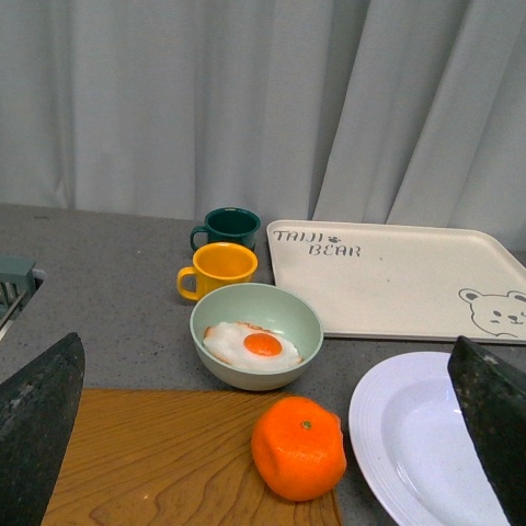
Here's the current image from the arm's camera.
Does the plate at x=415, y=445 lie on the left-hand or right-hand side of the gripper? right
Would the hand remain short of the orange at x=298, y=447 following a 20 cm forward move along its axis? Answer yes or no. no
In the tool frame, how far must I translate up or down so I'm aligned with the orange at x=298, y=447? 20.5 cm down
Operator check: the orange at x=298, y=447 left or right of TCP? right
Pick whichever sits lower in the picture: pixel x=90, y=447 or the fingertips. pixel x=90, y=447
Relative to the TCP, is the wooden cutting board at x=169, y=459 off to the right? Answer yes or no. no
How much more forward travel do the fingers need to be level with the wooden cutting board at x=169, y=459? 15.5 cm
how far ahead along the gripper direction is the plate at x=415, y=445 18.3 cm
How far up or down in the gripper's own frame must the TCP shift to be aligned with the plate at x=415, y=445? 27.0 cm down
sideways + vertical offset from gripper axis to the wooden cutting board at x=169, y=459 5.4 cm to the left, 25.0 cm down
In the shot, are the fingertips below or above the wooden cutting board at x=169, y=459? above
